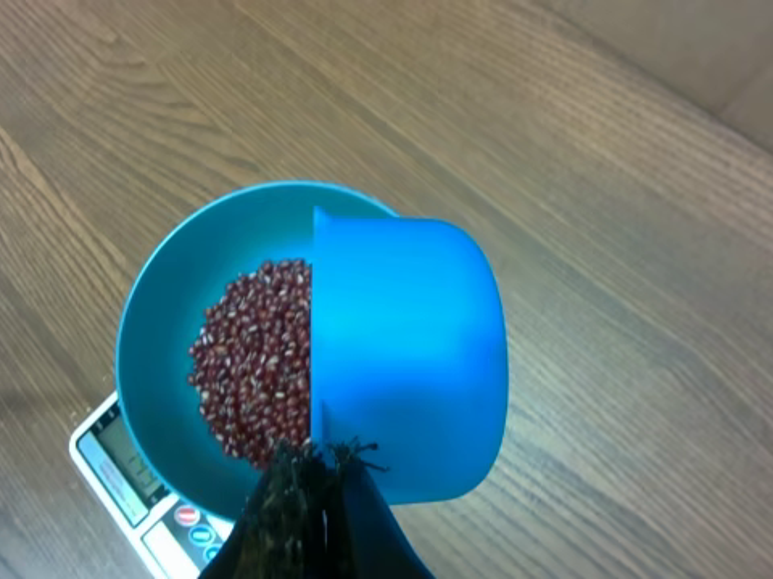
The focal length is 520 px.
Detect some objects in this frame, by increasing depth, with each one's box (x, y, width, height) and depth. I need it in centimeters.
- red bean: [188, 261, 124, 207]; 28.6 cm
- teal bowl: [114, 182, 282, 339]; 29.2 cm
- white digital kitchen scale: [69, 392, 163, 187]; 30.6 cm

